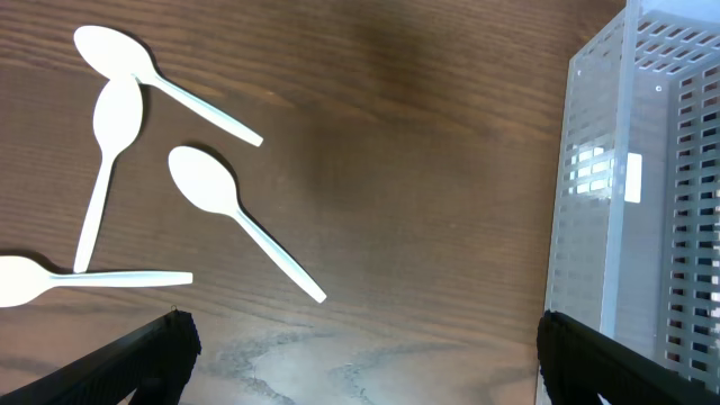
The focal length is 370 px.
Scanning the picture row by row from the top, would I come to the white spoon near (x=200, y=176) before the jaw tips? Yes
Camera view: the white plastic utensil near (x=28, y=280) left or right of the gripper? Left
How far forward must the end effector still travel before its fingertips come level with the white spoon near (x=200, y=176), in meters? 0.21m
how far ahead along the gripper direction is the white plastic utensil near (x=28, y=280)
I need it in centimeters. 15cm
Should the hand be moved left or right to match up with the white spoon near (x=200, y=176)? Left
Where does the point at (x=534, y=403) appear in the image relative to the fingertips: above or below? Below
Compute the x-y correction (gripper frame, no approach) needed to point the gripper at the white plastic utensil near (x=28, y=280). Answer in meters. 0.26m left, 0.10m down
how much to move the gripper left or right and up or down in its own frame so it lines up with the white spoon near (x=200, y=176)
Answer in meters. 0.13m left, 0.04m down
